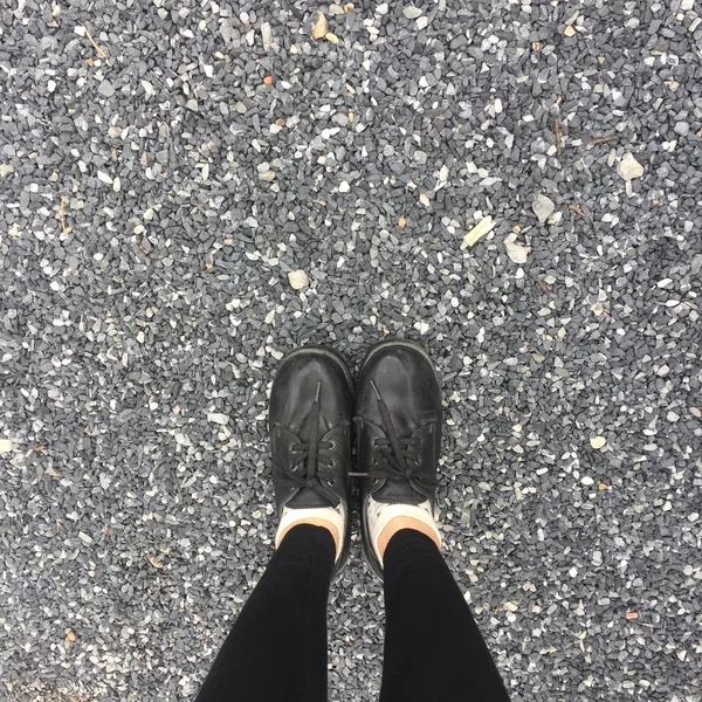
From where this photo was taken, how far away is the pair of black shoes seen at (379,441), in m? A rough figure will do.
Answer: About 0.80 meters.
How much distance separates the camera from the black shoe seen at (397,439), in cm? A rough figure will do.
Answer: About 80 centimeters.
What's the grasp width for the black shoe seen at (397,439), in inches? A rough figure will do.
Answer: About 4 inches.
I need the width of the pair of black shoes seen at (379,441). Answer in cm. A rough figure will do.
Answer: About 19 centimeters.
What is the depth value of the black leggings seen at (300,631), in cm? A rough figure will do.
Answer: About 65 centimeters.
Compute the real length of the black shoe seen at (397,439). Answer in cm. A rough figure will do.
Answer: About 27 centimeters.
